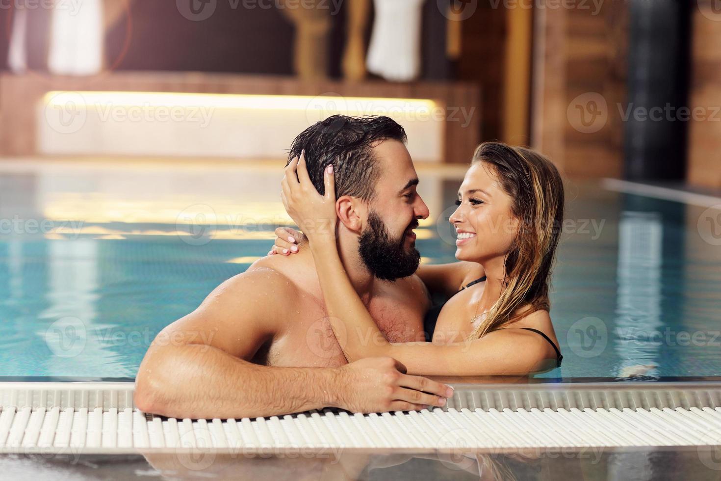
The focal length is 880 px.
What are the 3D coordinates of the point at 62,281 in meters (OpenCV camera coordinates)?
(-1.50, 0.21, 4.43)

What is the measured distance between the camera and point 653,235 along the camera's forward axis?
6324 mm

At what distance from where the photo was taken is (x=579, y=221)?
22.9ft

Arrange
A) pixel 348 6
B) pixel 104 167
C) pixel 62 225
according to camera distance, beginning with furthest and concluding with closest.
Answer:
1. pixel 348 6
2. pixel 104 167
3. pixel 62 225

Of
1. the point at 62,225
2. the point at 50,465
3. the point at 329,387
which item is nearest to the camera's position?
the point at 50,465

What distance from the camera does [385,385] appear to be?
2023 mm

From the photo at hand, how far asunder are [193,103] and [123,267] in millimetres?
8877

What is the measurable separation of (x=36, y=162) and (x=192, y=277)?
8.66 m

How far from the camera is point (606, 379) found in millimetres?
2303

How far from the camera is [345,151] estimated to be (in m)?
2.20

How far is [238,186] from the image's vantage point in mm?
9227

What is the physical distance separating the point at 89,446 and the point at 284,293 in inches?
24.2

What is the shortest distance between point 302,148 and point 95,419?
0.82 metres

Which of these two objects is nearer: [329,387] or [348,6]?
[329,387]

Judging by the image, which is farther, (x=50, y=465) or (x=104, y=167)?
(x=104, y=167)

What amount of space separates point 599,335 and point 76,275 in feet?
8.67

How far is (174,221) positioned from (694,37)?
7048 mm

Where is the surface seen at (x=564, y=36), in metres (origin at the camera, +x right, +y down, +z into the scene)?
(2.80, -2.79, 12.09)

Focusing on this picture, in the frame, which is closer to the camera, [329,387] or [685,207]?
[329,387]

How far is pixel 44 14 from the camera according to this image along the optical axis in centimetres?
1369

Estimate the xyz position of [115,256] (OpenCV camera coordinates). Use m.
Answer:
(-1.42, 0.10, 5.12)

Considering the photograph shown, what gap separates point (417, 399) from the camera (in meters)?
2.08

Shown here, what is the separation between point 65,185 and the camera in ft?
29.4
